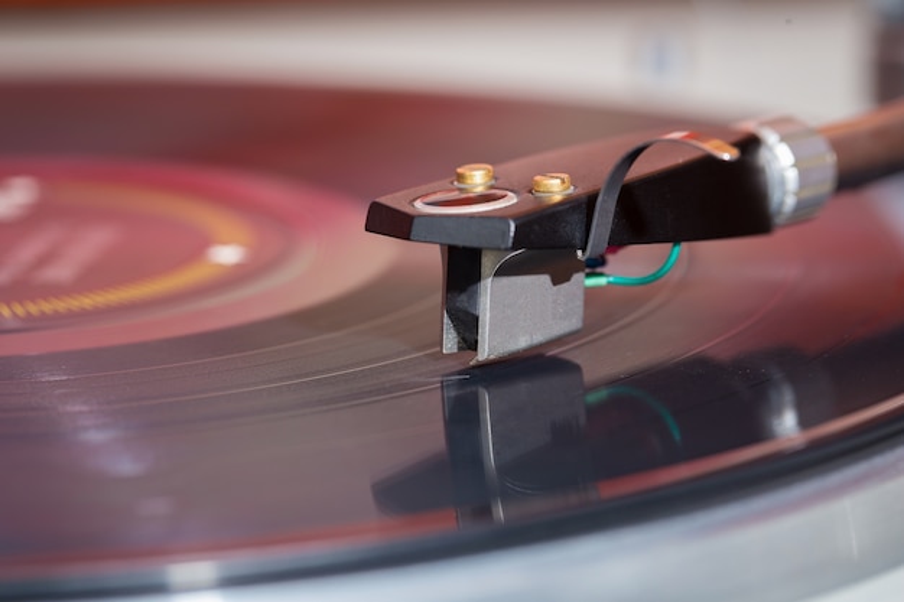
In this image, the depth of the green wire at (x=633, y=279) is roughly 324 mm.
